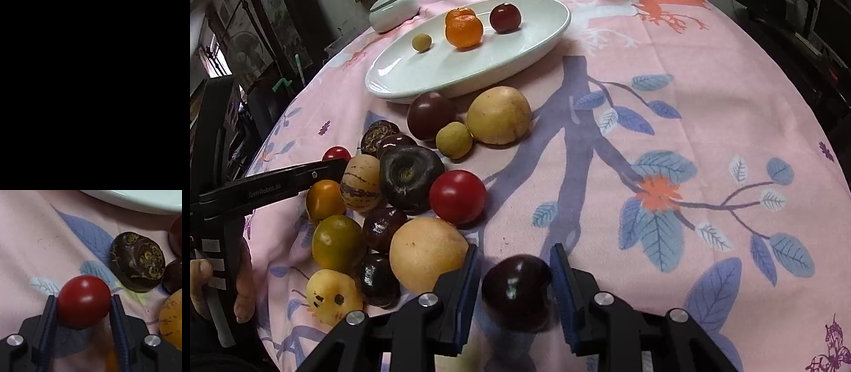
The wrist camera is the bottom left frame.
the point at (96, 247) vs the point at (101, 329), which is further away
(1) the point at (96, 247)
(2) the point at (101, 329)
1
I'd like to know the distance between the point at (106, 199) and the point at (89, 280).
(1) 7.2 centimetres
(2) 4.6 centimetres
1
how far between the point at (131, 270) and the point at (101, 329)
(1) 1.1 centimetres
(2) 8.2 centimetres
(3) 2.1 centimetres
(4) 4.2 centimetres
4
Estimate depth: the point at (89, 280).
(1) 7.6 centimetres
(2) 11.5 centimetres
2
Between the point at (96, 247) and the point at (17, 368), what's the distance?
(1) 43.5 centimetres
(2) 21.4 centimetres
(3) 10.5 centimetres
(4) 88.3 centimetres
3
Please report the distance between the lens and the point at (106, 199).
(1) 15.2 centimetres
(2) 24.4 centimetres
1
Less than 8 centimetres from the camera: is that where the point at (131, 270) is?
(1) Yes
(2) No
2
